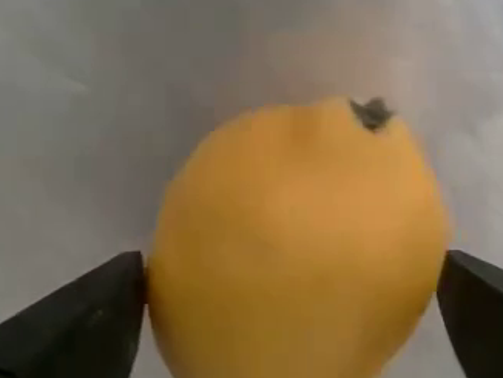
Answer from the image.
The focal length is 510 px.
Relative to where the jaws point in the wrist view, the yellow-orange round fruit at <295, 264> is 1.2 cm up.
